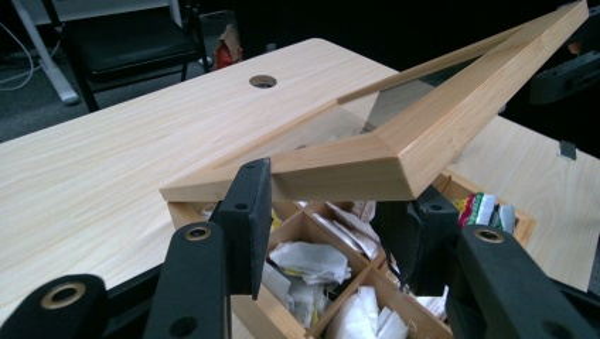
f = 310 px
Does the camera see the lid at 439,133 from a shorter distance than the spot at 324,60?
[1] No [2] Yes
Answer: 2
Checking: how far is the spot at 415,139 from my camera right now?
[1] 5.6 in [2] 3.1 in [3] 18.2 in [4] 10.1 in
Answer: 2
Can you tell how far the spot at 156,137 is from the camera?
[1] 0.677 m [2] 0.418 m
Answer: 2
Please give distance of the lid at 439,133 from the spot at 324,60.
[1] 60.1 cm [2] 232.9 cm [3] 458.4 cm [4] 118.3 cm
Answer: 1
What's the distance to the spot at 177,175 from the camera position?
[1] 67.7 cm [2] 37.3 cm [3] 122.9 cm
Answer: 2
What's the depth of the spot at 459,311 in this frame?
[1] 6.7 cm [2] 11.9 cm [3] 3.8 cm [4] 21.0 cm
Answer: 1
